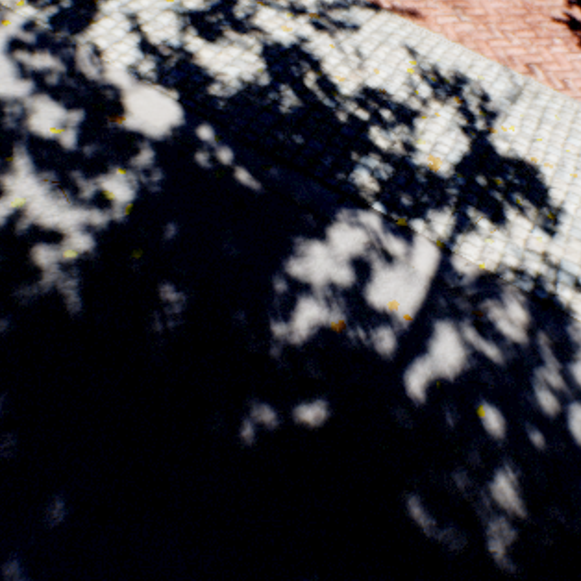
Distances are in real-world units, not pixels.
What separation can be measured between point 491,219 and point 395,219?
3.17 feet

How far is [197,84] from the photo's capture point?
5872mm

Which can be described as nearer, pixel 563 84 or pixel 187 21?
pixel 187 21

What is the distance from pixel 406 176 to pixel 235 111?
179 centimetres

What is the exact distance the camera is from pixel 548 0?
7.70 metres

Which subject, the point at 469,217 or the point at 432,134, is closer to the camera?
the point at 469,217

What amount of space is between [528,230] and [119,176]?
3.72 meters

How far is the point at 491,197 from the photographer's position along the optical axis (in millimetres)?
5542

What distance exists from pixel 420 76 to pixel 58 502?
5327 millimetres

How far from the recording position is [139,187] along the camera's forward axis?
510 centimetres

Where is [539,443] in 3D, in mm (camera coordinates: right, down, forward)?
(1804, 1073, 4284)

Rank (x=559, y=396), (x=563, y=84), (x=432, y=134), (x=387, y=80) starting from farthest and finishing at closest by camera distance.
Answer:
1. (x=563, y=84)
2. (x=387, y=80)
3. (x=432, y=134)
4. (x=559, y=396)

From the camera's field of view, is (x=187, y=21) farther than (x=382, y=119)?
Yes

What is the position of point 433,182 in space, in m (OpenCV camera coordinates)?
(1.41, -1.07, 5.55)

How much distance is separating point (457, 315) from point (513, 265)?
835mm

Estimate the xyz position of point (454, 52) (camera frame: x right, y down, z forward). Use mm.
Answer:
(2074, -3016, 6934)

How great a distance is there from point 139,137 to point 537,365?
3929 mm

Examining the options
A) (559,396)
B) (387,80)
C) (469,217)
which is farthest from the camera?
(387,80)

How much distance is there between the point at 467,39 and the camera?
23.4 feet

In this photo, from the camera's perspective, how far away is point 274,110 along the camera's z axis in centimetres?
580

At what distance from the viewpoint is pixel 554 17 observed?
7524 mm

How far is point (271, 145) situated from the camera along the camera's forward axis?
554 cm

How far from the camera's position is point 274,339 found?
450cm
